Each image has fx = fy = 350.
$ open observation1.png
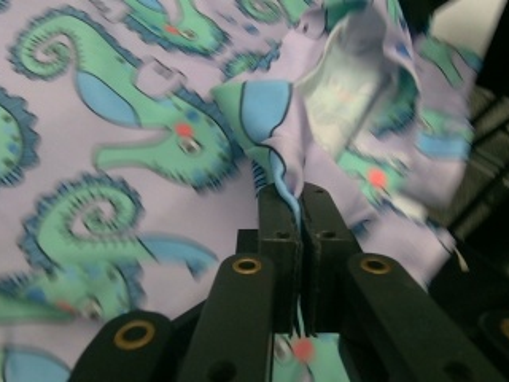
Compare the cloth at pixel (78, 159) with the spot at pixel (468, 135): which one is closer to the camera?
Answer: The cloth at pixel (78, 159).
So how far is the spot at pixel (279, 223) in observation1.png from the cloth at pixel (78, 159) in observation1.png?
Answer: 10.4 cm.
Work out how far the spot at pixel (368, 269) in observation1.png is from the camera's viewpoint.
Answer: 6.8 cm.
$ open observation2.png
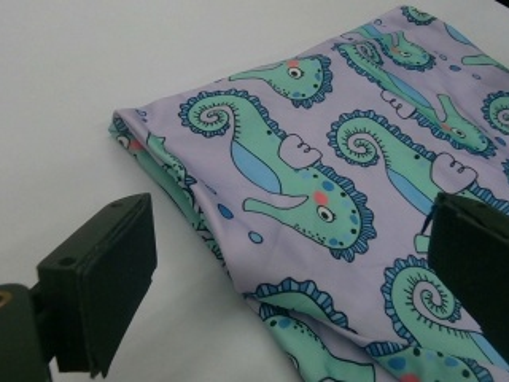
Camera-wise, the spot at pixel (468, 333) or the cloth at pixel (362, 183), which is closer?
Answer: The spot at pixel (468, 333).
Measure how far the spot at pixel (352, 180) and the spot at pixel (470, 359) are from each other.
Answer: 9.1 cm.
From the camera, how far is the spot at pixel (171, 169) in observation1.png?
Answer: 15.7 cm.
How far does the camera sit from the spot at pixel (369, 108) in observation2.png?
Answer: 20.6 cm.
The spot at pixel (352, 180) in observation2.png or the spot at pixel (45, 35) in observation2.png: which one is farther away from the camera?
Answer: The spot at pixel (45, 35) in observation2.png.
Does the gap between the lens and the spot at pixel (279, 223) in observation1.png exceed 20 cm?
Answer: No.
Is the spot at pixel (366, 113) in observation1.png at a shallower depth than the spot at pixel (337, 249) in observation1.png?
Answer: No.
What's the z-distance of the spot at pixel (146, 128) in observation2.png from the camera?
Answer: 17.4 cm.
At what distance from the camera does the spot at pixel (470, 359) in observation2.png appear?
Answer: 13.9 cm.
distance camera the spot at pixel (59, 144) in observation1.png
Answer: 14.6 cm.
